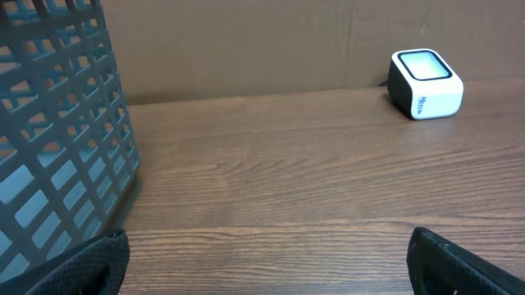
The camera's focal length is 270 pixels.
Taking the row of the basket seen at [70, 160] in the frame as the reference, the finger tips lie below it.
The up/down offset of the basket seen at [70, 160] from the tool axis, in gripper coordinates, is 0.042 m down.
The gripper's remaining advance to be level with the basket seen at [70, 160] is 0.137 m.
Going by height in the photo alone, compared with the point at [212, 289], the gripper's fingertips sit higher.
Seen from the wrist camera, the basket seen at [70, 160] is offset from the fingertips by 0.173 m to the left.
